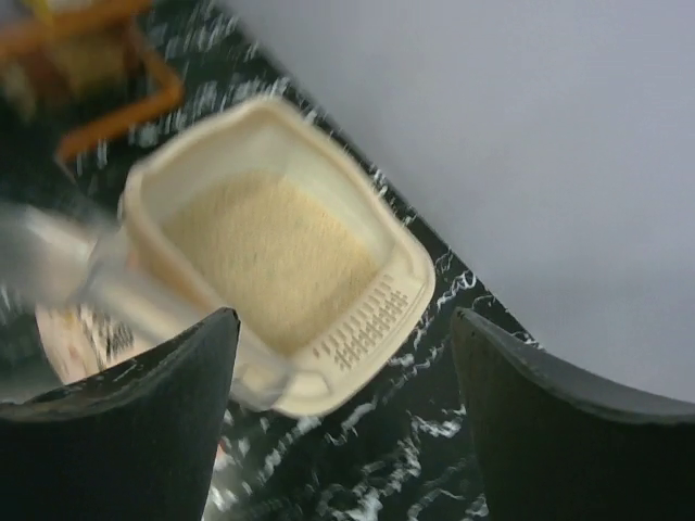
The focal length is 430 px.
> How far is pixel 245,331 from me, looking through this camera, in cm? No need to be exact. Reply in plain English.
Pixel 245,331 lies at roughly 44 cm from the camera.
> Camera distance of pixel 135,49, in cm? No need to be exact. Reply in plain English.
In this image, the depth of pixel 135,49 is roughly 61 cm.
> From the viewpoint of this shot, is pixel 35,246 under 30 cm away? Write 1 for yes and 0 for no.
1
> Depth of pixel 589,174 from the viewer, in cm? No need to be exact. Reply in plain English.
Along the camera's viewing axis, pixel 589,174 is 45 cm out.
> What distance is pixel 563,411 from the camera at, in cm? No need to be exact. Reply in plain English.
The range from the camera to pixel 563,411 is 7 cm.
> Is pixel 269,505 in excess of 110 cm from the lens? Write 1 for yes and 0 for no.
0
